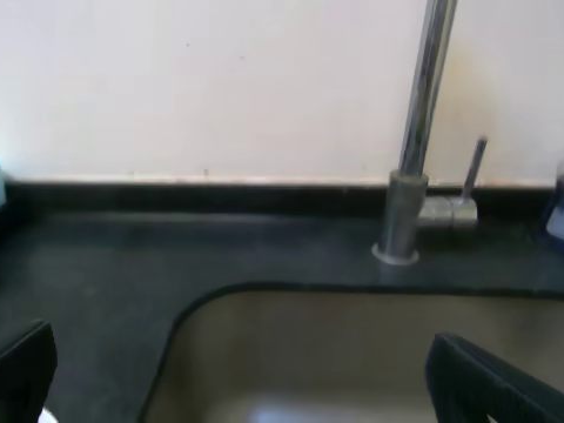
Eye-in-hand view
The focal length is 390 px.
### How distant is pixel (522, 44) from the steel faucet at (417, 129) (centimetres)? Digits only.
18.7

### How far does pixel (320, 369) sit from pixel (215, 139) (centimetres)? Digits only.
29.8

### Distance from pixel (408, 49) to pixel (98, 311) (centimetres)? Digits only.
41.8

